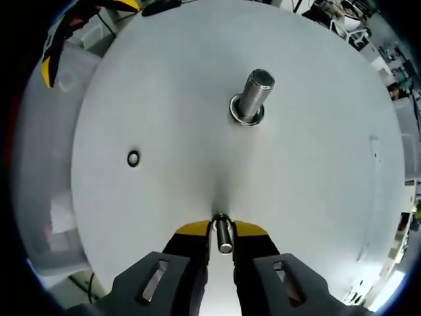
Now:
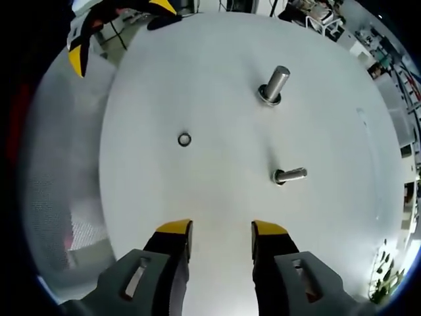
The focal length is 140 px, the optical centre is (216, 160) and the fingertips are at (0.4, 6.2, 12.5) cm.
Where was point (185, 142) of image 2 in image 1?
[133, 162]
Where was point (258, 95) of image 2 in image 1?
[230, 112]
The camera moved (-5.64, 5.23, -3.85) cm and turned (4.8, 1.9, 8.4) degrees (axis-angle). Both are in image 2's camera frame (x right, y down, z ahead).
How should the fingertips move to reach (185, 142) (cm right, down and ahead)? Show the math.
Match in image 1: (133, 162)
Lens distortion: too large to triangulate
Depth ~ 17.5 cm
Right of the camera = (x - centre x) * depth / focal length = (185 - 216) * 17.5 / 140 = -3.9 cm
Down from the camera = (y - centre y) * depth / focal length = (142 - 160) * 17.5 / 140 = -2.2 cm
From the fingertips = (right, down, depth) - fingertips = (-3.9, -2.2, 17.5) - (0.4, 6.2, 12.5) = (-4.3, -8.4, 5.0) cm
Between the fingers? no
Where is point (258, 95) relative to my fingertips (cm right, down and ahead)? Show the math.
Match in image 1: (230, 112)
Lens distortion: too large to triangulate
Depth ~ 19.3 cm
Right of the camera ~ 6.5 cm
Down from the camera ~ -10.2 cm
From the fingertips = (right, down, depth) - fingertips = (6.5, -10.2, 19.3) - (0.4, 6.2, 12.5) = (6.1, -16.4, 6.8) cm
Between the fingers? no
